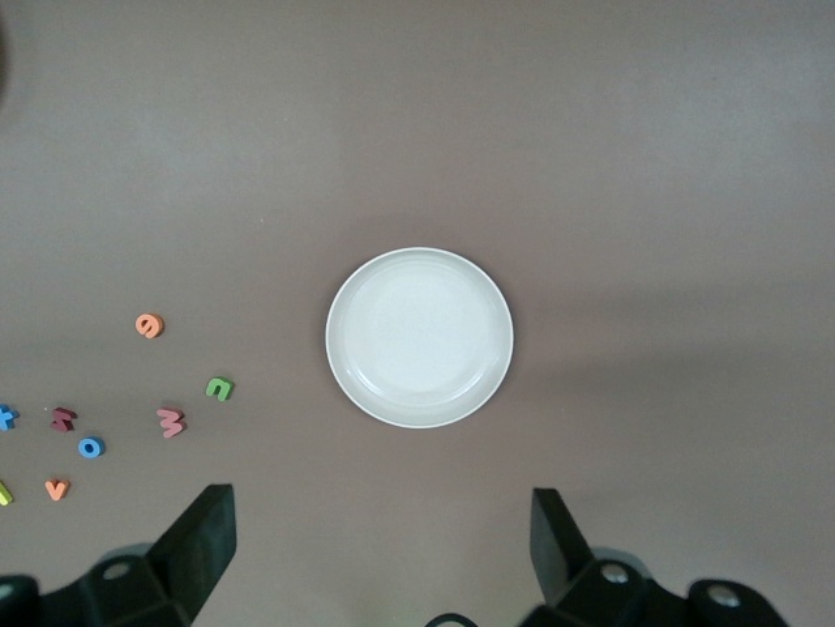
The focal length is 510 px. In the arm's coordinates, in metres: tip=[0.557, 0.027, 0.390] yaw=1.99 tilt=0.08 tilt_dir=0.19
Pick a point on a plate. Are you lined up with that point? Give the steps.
Plate: pixel (419, 332)
Spot straight below the gripper: (413, 301)
Offset right in the picture: about 0.006 m
Offset up in the picture: about -0.035 m
Picture right, in the arm's axes = (cos(yaw), sin(yaw)) = (cos(1.99), sin(1.99)) = (-0.407, 0.913)
Picture up, in the arm's axes = (-sin(yaw), cos(yaw)) = (-0.913, -0.407)
Move = offset right * picture right + offset up * picture up = 0.006 * (-0.407, 0.913) + (-0.035) * (-0.913, -0.407) = (0.030, 0.020) m
Target = tip + move = (0.557, 0.027) + (0.030, 0.020) = (0.587, 0.047) m
Distance to move = sqrt(0.030^2 + 0.020^2) = 0.036 m
Lined up (within 0.02 m)? 0.036 >= 0.02, so no
